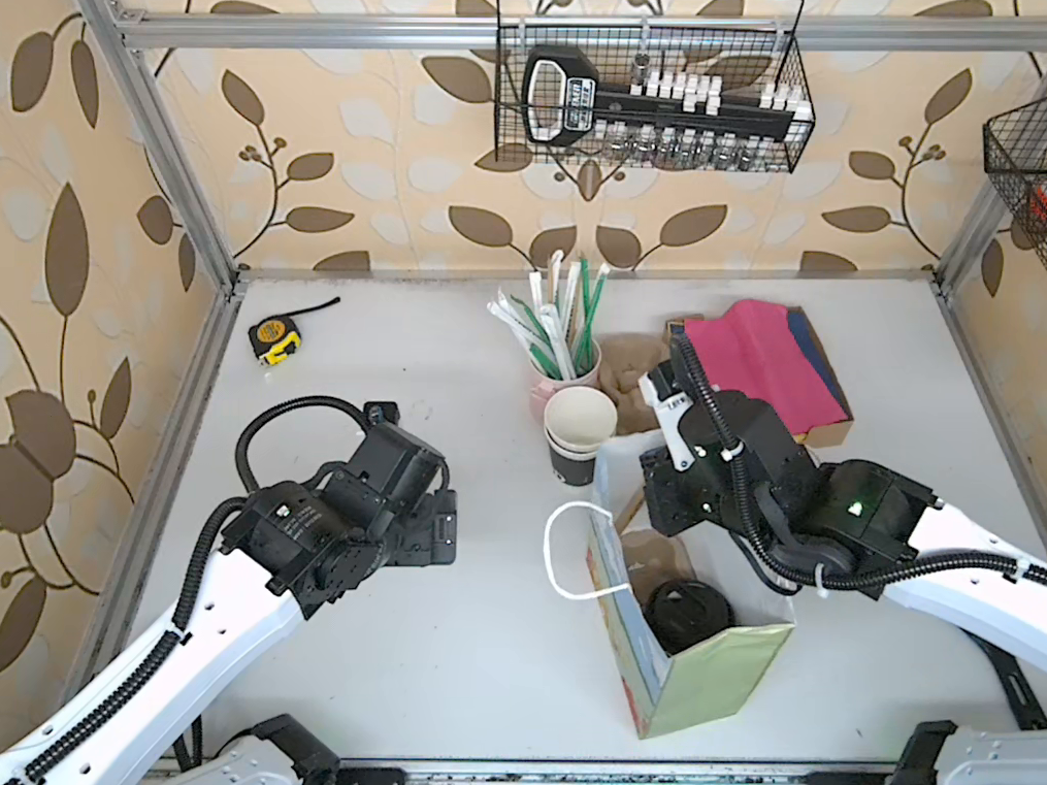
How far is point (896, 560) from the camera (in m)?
0.483
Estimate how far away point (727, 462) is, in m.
0.523
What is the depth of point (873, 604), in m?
0.513
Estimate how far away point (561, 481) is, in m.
0.973
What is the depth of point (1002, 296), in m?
1.166
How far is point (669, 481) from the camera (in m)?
0.649
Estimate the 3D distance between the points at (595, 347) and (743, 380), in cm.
21.4
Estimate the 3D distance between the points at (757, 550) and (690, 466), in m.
0.074
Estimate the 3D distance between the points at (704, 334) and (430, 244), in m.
0.457
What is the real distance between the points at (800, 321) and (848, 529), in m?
0.655
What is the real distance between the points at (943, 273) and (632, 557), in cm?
74.0
